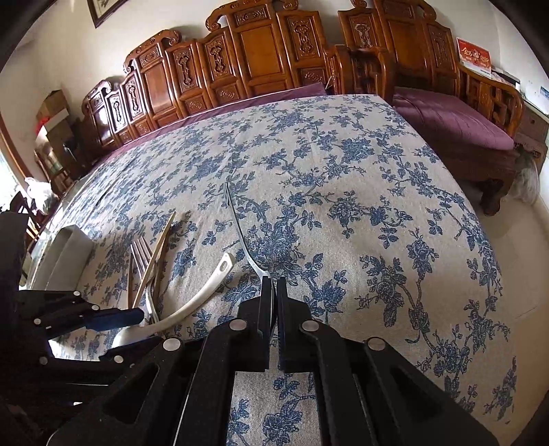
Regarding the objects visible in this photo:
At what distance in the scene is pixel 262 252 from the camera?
0.190 metres

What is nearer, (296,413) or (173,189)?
(296,413)

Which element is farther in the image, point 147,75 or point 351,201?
point 147,75

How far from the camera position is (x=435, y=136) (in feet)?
1.512

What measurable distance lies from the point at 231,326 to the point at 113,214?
0.391 meters

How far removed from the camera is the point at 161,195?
30.6 centimetres

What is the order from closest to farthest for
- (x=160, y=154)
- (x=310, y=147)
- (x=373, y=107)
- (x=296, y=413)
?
1. (x=296, y=413)
2. (x=310, y=147)
3. (x=373, y=107)
4. (x=160, y=154)

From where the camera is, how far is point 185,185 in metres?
0.302

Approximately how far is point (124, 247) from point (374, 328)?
0.313 metres

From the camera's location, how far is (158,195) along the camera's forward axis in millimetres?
309

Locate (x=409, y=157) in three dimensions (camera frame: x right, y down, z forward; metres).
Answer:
(0.183, -0.100, 0.230)

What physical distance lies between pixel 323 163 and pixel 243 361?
0.802 feet

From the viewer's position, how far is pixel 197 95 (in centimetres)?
100.4

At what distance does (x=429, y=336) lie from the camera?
107 millimetres

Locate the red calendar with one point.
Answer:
(475, 57)

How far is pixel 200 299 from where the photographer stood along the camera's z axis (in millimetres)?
171

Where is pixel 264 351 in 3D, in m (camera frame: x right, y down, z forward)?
(-0.003, 0.044, 0.069)

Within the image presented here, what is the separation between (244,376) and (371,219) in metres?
0.172
